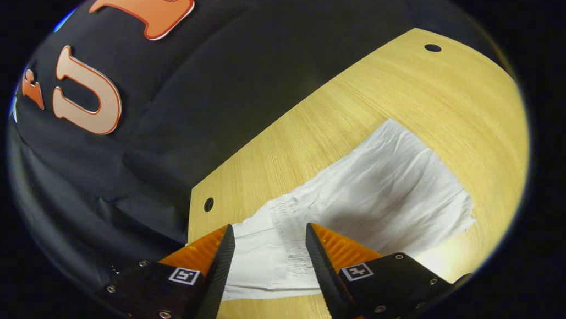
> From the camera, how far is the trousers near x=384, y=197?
8.3 in
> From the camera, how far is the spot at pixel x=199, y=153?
19.4 in
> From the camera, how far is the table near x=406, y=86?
10.7 in
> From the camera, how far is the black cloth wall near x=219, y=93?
14.0 in
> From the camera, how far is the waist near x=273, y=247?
10.0 in
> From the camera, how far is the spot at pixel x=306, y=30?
10.6 in
